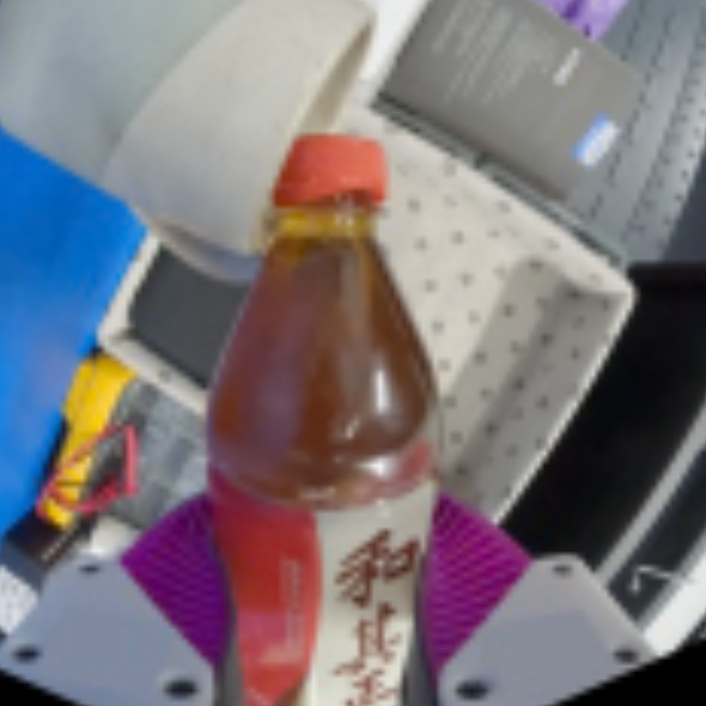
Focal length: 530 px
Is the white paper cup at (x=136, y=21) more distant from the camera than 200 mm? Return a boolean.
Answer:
False
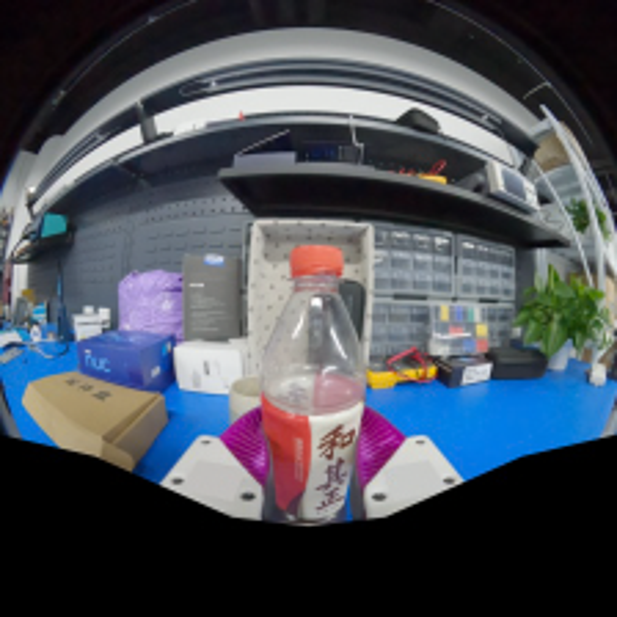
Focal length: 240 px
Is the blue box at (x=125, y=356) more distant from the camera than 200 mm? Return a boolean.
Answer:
True
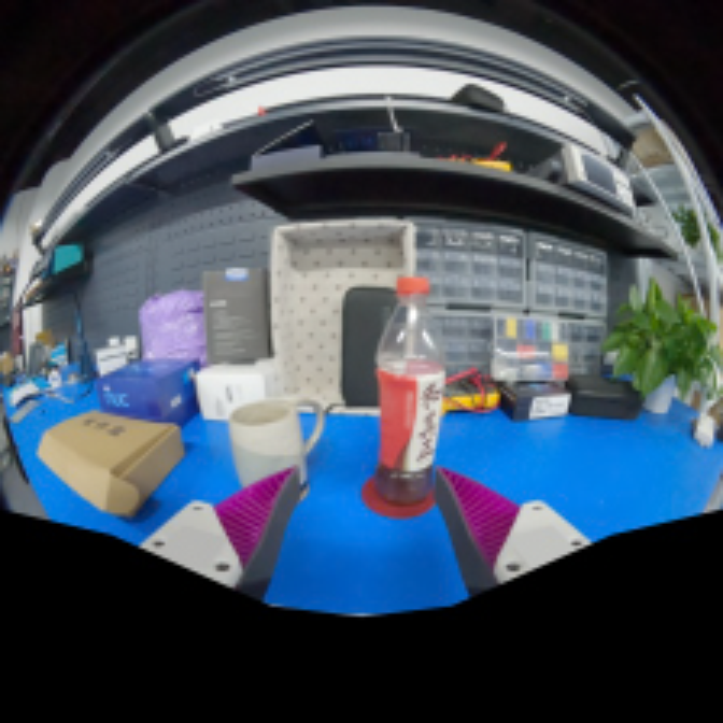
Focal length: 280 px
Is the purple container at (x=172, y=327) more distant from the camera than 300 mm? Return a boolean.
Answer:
True
